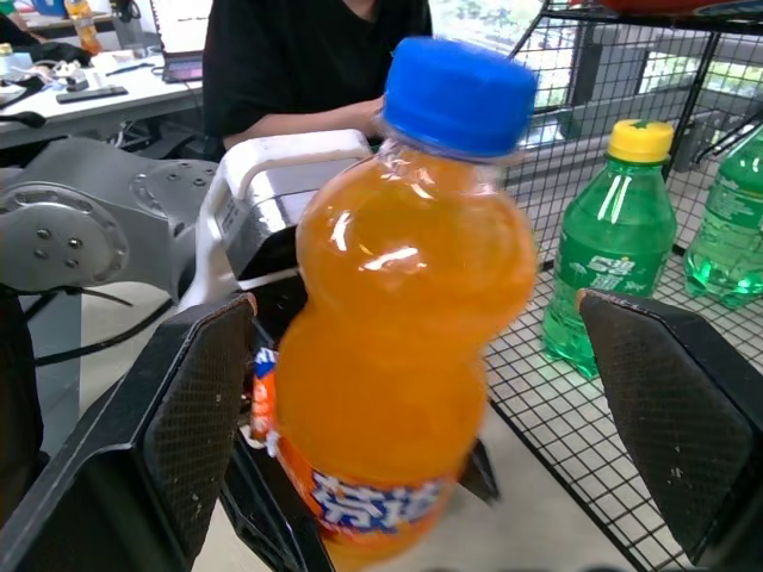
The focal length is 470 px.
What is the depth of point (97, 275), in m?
0.223
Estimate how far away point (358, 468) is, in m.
0.113
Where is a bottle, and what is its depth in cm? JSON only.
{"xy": [618, 225], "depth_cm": 25.8}
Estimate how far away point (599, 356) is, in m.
0.094
